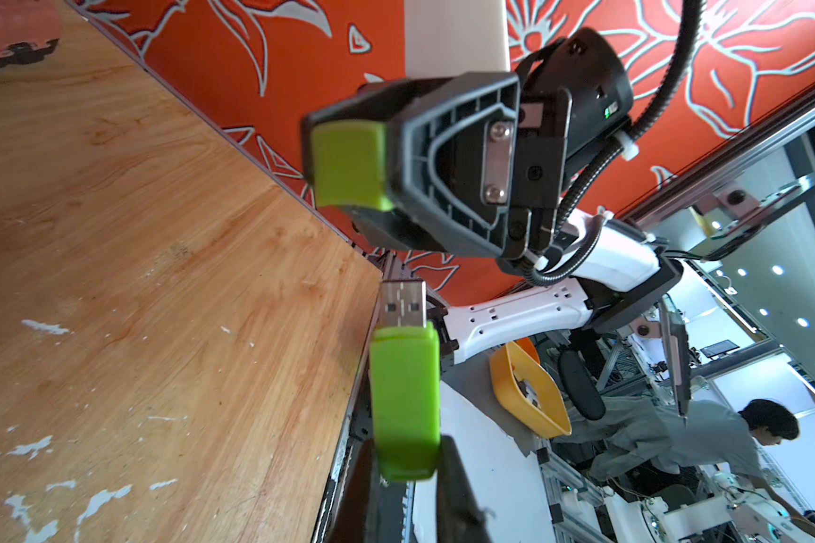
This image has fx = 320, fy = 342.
Query: Could you tell me the width of the green usb drive in mm? No need to be exact. Answer in a sentence.
Result: Measured across, the green usb drive comes to 19 mm.
Query: Tell me the distance from the camera to the green usb drive. (in mm) No need to be exact. Answer in a sentence.
Result: The camera depth at the green usb drive is 88 mm.
Query: Could you tell me how long the green usb drive is in the real world in mm? No need to be exact. Answer in a sentence.
Result: At full length, the green usb drive measures close to 54 mm.
